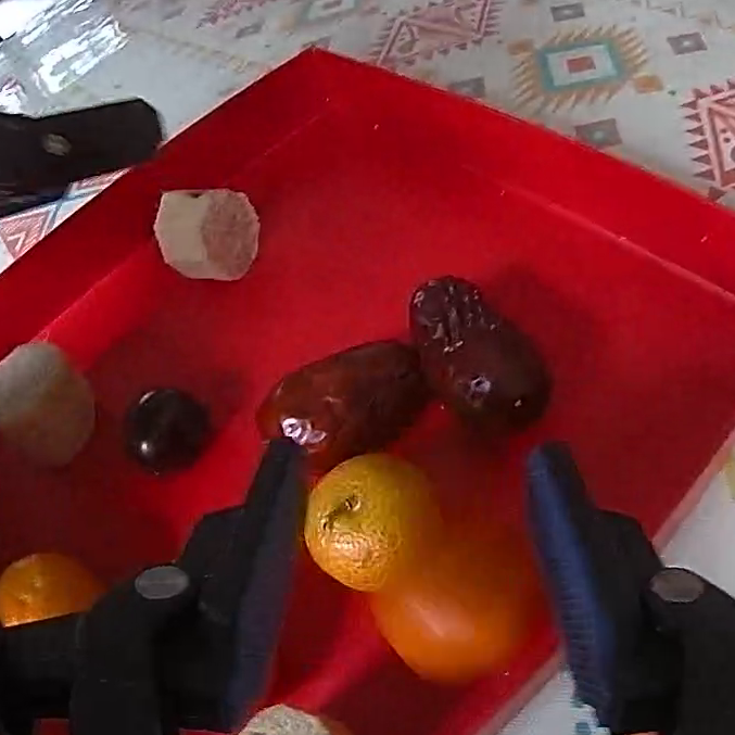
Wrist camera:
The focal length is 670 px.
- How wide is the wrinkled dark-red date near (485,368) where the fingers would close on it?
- 2.6 cm.
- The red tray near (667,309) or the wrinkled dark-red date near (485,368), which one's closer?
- The wrinkled dark-red date.
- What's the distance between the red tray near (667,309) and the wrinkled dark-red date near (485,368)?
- 6.9 cm.
